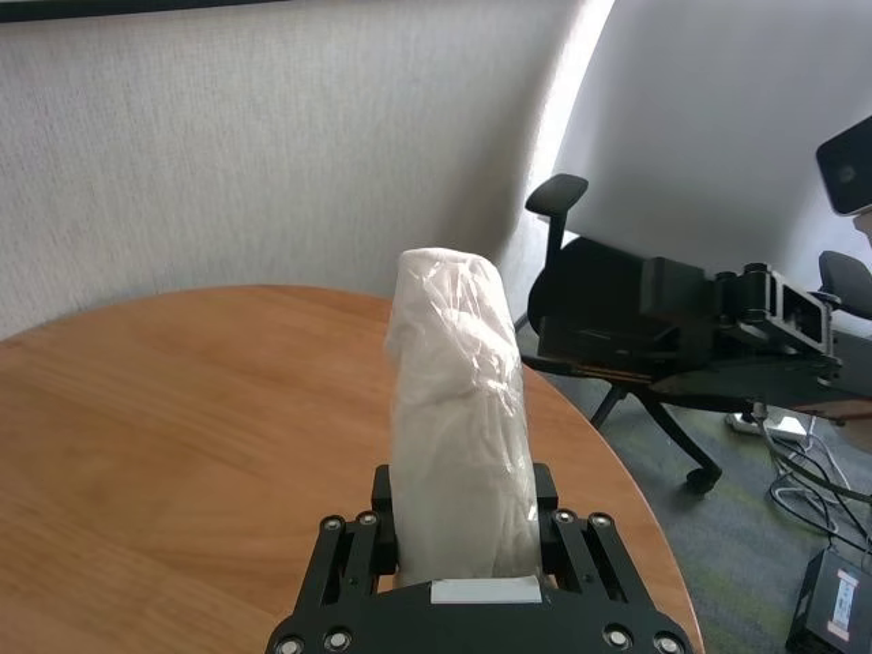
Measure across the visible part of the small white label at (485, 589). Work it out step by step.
Physical size ≈ 2.2 cm
Edge pixels: (431, 589), (540, 589)
Size in the image = 540 - 431 = 109 px
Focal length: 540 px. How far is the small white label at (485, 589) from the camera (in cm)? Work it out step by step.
Depth = focal length × physical size / size in the image = 540 × 2.2 / 109 = 10.9 cm
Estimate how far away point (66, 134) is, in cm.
43.0
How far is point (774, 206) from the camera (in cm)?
111.7
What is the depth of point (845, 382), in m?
0.20
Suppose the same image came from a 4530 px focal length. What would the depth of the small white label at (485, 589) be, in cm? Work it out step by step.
Depth = focal length × physical size / size in the image = 4530 × 2.2 / 109 = 91.4 cm
